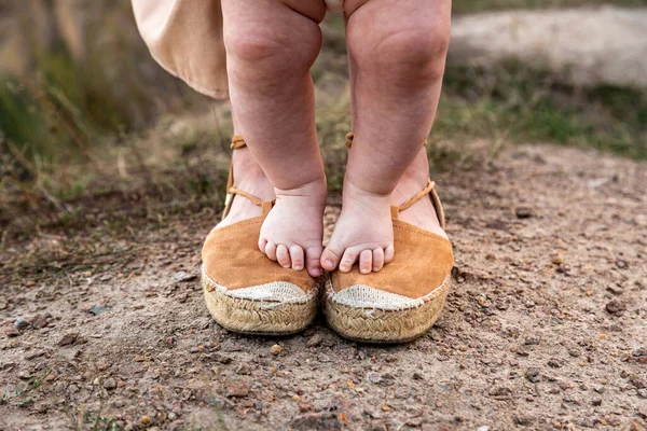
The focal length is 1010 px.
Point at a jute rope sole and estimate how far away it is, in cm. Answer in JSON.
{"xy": [384, 320], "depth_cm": 81.2}
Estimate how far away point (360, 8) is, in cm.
78.2
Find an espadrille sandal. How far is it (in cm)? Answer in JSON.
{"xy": [395, 284], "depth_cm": 82.8}
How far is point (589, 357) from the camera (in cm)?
83.7
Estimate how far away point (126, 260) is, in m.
0.997
